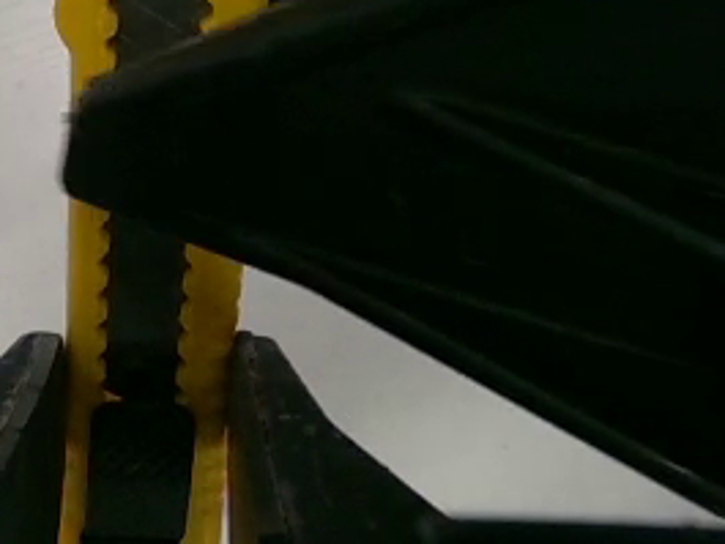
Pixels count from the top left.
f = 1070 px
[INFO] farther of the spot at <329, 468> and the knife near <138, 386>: the knife near <138, 386>
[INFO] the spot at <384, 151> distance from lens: 10.0 cm
